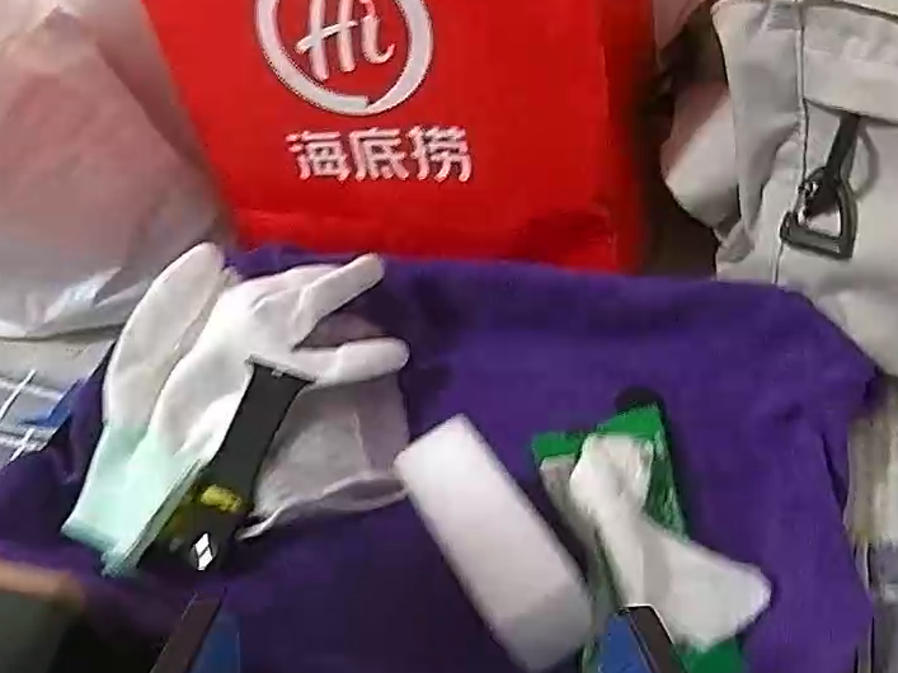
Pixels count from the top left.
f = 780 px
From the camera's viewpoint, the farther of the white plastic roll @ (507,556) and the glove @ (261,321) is the glove.
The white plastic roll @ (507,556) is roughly 3.2 centimeters across.
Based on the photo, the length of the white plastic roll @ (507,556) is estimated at 8.9 centimeters.
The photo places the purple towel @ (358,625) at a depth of 28.3 centimeters.
